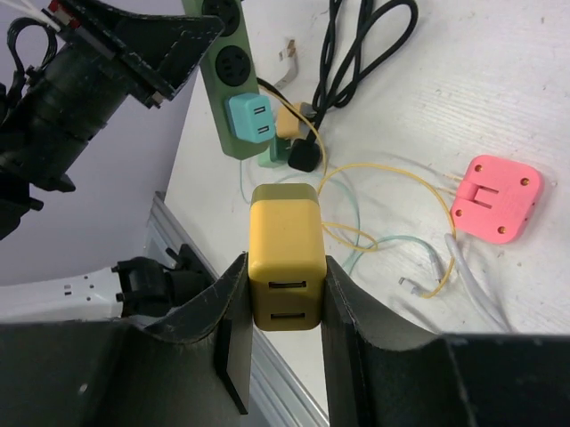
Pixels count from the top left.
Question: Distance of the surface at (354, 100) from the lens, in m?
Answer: About 0.405m.

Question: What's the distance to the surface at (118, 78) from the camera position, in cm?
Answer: About 26.9cm.

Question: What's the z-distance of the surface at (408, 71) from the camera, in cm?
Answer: About 35.5cm.

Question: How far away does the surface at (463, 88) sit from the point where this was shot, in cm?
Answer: About 31.3cm.

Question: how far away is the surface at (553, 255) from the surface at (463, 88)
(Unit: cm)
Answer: About 16.1cm.

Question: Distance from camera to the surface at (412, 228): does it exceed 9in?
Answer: Yes.

